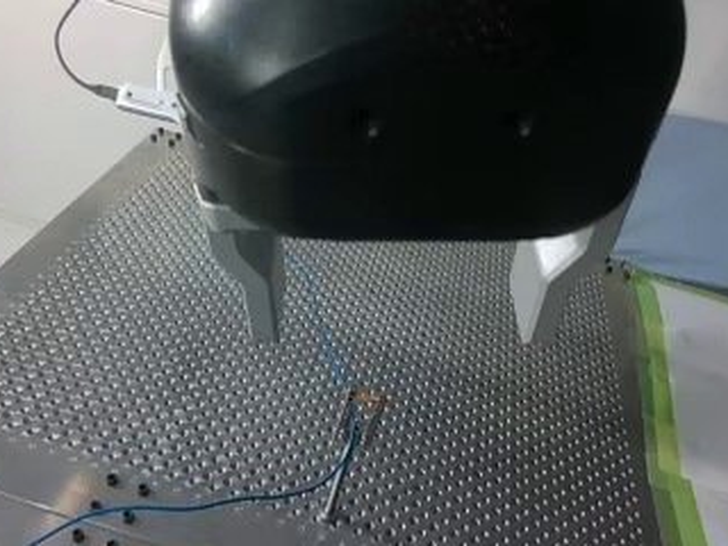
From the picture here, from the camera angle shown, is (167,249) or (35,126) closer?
(167,249)

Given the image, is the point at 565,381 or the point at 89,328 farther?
the point at 565,381

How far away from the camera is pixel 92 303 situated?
31.43 inches

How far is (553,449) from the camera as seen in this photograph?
775mm

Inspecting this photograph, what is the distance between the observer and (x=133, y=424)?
26.56 inches

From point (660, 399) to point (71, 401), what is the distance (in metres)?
0.702

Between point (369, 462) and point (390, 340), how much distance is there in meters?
0.197

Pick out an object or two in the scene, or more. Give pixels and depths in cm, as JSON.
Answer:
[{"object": "clip post", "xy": [360, 410], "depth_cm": 75.7}]

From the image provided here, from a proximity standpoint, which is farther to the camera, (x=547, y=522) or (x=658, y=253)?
(x=658, y=253)

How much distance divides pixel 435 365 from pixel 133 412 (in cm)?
35.8

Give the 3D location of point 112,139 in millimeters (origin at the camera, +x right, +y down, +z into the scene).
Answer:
(-642, -339, 1767)

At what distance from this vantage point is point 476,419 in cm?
78.5

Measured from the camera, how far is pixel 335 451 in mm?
703

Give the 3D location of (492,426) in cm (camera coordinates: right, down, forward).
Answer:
(14.6, 17.4, 78.2)

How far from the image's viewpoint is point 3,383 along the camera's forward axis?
2.232 feet

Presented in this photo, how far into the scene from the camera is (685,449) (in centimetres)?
82.6

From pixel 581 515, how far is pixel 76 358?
55.1 cm

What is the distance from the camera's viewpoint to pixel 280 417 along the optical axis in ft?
2.374
